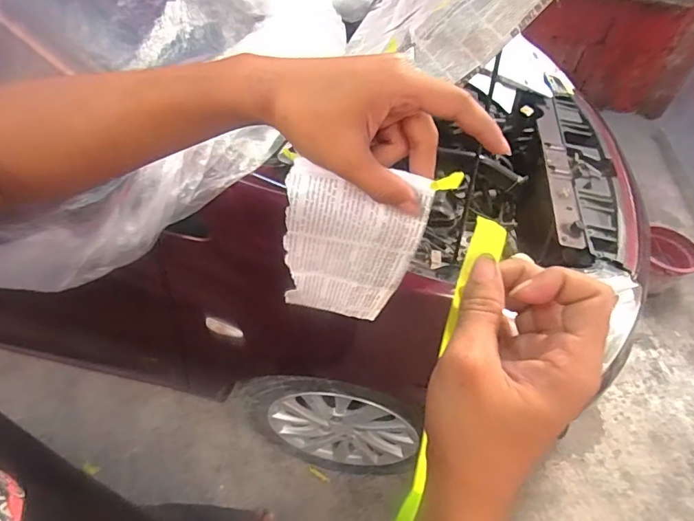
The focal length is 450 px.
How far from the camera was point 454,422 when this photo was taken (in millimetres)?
220

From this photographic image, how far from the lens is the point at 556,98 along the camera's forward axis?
1.656m

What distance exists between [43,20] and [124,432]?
1253 mm

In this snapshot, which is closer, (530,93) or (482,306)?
(482,306)

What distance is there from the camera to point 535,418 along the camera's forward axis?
21.0cm

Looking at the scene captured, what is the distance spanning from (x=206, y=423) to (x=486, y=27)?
1443 mm

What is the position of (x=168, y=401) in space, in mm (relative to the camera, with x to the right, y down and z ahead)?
(-628, 493, 1582)

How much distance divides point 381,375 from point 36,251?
2.472 feet

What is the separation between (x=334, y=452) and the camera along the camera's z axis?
4.480 feet

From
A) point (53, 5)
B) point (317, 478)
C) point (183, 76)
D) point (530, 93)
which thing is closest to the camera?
point (183, 76)

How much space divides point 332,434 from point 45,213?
0.911 meters

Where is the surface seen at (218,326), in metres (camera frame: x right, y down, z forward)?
(-0.274, 0.139, 0.958)

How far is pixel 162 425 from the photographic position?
5.014ft

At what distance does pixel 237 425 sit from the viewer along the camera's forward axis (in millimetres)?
1525

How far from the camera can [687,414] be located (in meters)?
1.619

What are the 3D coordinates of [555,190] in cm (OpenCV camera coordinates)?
(59.1, -19.8, 127.7)

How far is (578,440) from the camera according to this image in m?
1.510

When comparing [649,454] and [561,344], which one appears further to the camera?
[649,454]

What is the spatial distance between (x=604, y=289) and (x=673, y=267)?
202.1cm

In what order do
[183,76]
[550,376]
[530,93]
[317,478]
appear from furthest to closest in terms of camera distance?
[530,93], [317,478], [183,76], [550,376]

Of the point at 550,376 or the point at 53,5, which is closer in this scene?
the point at 550,376

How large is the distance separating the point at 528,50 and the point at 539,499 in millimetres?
1612

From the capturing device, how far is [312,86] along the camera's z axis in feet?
0.929
